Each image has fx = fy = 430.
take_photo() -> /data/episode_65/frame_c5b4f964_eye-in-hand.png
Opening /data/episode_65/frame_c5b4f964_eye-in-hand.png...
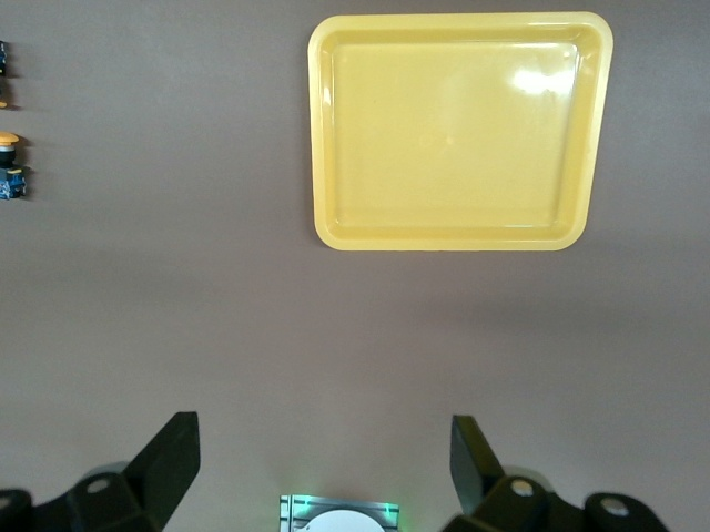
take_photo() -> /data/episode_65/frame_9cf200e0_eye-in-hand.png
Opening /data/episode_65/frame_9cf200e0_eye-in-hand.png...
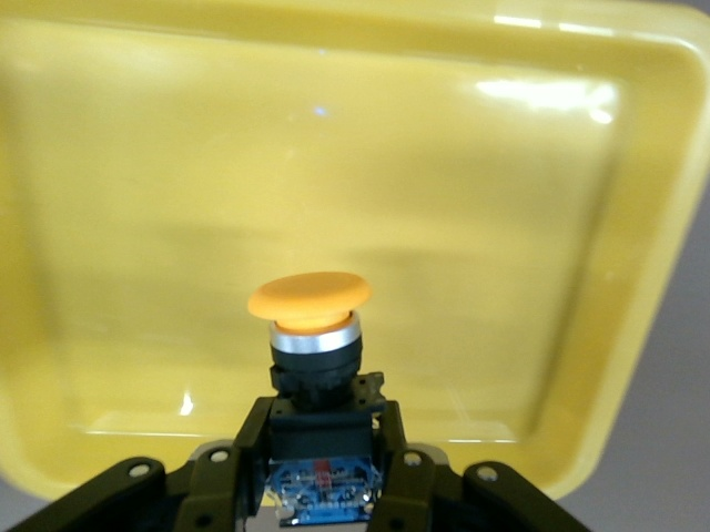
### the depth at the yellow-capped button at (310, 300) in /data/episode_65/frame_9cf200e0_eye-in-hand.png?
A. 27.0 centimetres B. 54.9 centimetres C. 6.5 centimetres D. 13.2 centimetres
D.

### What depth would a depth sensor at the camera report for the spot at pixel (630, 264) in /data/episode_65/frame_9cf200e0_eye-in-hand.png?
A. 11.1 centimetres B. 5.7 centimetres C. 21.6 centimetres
C.

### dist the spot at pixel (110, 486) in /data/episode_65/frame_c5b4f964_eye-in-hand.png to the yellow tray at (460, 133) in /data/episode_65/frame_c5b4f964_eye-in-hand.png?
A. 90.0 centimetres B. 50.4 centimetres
B.

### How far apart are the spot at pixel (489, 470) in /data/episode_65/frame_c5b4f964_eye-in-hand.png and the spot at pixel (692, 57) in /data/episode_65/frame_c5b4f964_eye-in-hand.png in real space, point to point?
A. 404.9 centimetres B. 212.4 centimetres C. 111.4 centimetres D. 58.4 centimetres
D.

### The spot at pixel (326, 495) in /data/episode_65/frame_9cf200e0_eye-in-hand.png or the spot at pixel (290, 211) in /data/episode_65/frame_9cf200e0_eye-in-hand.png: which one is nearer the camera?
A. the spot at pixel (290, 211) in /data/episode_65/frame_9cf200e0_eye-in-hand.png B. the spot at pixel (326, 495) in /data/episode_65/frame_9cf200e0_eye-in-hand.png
B.

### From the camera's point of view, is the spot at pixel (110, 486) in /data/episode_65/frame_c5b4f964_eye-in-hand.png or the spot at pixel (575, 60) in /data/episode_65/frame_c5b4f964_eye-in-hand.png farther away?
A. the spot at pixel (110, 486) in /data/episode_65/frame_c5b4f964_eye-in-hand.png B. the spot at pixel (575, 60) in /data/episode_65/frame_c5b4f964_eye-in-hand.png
B.

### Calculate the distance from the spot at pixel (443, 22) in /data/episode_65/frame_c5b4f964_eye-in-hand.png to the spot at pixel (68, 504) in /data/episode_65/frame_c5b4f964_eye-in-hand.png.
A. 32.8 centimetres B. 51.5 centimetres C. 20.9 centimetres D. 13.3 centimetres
B.

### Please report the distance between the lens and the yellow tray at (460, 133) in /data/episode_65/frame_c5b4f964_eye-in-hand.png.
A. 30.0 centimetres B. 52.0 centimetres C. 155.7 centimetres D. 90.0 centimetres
B.

